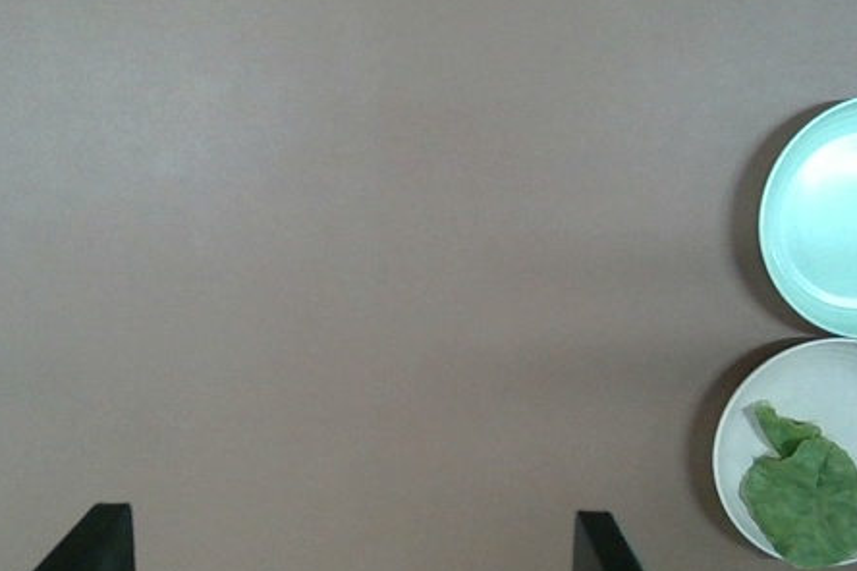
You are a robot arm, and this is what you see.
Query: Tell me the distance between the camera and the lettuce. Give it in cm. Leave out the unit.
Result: 62.7
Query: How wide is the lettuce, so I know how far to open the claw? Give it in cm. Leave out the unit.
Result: 9.7
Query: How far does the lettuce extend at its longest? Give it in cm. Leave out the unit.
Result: 15.1
